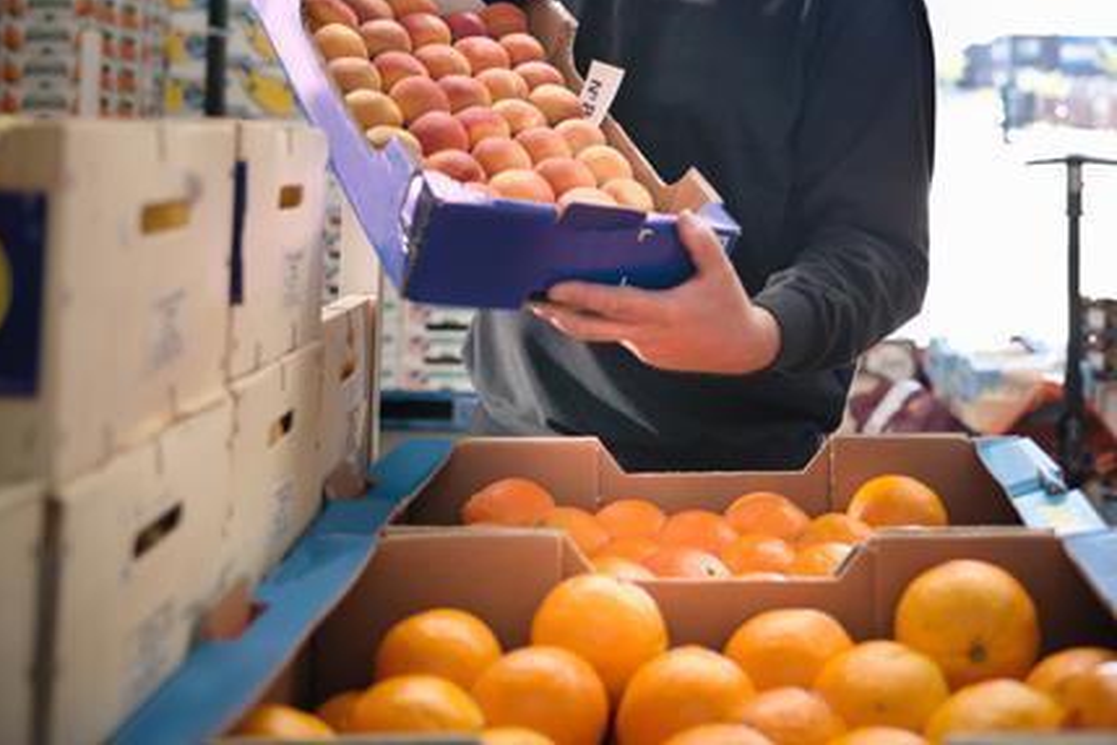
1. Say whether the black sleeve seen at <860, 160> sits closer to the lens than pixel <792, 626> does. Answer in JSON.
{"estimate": false}
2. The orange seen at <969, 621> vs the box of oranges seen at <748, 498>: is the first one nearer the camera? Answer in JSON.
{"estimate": true}
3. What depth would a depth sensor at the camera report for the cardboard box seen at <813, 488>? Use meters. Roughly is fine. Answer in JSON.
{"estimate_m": 1.7}
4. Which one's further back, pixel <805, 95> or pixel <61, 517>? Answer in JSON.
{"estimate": "pixel <805, 95>"}
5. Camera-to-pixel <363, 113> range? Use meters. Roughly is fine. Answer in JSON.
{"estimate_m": 1.6}
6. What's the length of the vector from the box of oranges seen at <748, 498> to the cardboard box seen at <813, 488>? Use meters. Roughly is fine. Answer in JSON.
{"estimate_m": 0.1}
